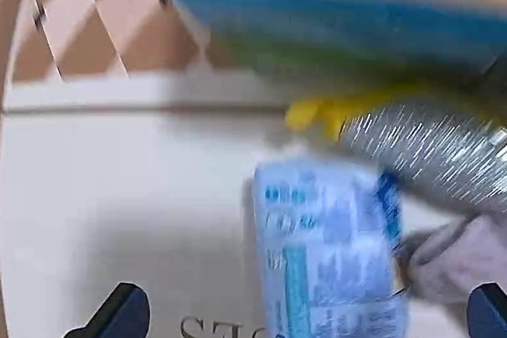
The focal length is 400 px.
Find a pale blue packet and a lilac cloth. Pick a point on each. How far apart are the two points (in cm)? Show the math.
Pale blue packet: at (326, 217), depth ≈ 17.3 cm
Lilac cloth: at (505, 252), depth ≈ 16.8 cm
Difference in the image plane ≈ 8.7 cm
Depth difference = 17.3 − 16.8 = 0.5 cm
Total distance = √(difference in the image plane² + depth difference²) = √(8.7² + 0.5²) = 8.7 cm
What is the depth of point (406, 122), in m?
0.166
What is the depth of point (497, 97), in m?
0.182
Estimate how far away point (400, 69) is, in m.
0.161
